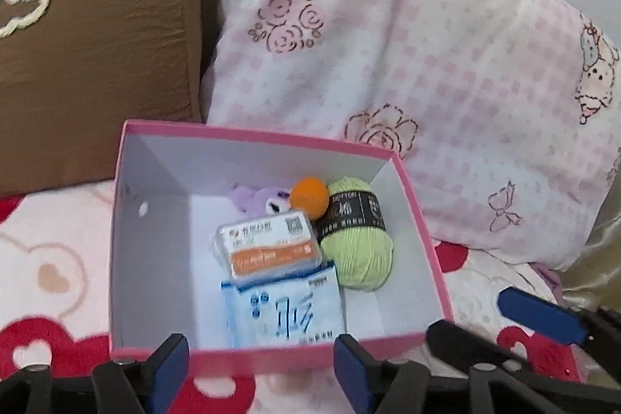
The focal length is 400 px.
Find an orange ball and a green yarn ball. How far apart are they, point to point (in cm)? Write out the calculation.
Orange ball: at (309, 194), depth ≈ 39.6 cm
Green yarn ball: at (359, 250), depth ≈ 38.6 cm
Gap in the image plane ≈ 7.5 cm
Depth gap = 39.6 - 38.6 = 1.0 cm
Total distance = √(gap in the image plane² + depth gap²) = √(7.5² + 1.0²) = 7.6 cm
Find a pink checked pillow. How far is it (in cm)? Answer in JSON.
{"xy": [413, 52], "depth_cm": 36.2}
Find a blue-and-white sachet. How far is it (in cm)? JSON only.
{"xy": [284, 314], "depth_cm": 36.4}
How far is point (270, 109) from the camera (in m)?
0.40
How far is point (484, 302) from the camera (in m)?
0.48
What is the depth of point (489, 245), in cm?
50.6
